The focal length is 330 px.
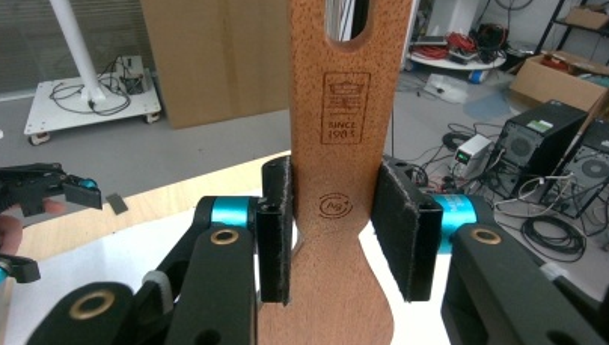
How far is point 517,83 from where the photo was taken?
2.29m

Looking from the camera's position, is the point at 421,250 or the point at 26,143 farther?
the point at 26,143

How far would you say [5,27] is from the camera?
187.0cm

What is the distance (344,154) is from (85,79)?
223.5 centimetres

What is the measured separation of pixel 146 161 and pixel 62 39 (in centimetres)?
112.4

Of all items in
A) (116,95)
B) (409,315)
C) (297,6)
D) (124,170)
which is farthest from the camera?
(116,95)

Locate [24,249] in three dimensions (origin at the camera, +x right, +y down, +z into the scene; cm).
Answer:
(-41.2, 11.4, 47.5)

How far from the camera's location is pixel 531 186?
1510mm

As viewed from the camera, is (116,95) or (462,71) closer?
(116,95)

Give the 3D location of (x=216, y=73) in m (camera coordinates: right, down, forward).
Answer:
(-0.489, -0.553, 1.810)

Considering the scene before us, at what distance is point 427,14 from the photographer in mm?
2807

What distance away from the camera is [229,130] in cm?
192.2

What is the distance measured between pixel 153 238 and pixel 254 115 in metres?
1.65

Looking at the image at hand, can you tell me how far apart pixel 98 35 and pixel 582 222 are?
2817 millimetres

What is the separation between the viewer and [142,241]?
0.48m

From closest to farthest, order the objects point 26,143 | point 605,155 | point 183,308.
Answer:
1. point 183,308
2. point 605,155
3. point 26,143

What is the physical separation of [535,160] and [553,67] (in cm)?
126.0

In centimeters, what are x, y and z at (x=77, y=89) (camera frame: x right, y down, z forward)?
(-142.6, -52.2, 202.4)

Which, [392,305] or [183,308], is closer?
[183,308]

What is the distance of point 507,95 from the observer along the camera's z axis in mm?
2468

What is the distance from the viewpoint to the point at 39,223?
1.701 feet

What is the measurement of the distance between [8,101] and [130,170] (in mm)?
1217

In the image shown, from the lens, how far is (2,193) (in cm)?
30.2
